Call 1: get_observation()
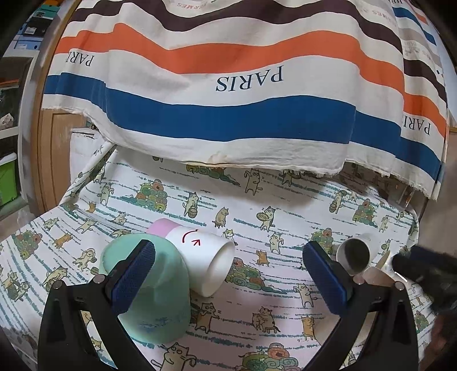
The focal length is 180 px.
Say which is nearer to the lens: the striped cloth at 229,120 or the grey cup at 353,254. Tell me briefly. That would be the striped cloth.
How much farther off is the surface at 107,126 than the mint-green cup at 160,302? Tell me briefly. That's about 18.3 centimeters.
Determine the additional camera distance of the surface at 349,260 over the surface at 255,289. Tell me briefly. 8.5 centimeters, approximately.
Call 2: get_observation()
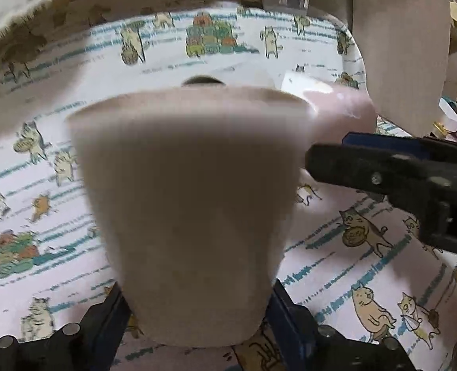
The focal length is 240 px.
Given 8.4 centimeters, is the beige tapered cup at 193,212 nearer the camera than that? Yes.
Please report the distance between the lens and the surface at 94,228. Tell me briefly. Roughly 17.2 centimeters.
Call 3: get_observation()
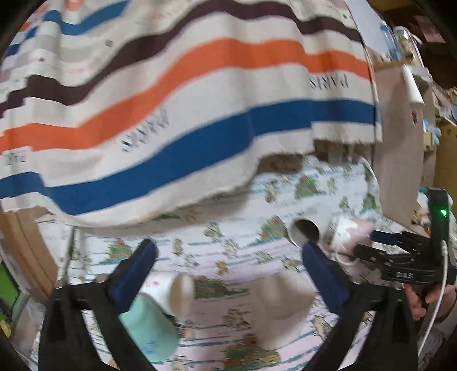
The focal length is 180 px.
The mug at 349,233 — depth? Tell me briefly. That's 28.1 centimeters.
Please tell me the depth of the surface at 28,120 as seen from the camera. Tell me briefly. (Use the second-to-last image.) It's roughly 20.1 centimeters from the lens.
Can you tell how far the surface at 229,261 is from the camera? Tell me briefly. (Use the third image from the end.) 23.5 centimeters from the camera.
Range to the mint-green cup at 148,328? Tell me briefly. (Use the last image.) 14.4 centimeters.
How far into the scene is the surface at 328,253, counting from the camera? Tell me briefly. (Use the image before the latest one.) That's 15.5 centimeters.
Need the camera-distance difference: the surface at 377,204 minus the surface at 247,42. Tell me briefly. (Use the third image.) Around 18.6 centimeters, I think.
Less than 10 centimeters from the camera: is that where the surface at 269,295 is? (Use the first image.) No.
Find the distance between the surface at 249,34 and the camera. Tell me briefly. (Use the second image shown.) Maybe 29.9 centimeters.
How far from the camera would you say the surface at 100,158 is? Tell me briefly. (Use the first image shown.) It's about 29.7 centimeters away.
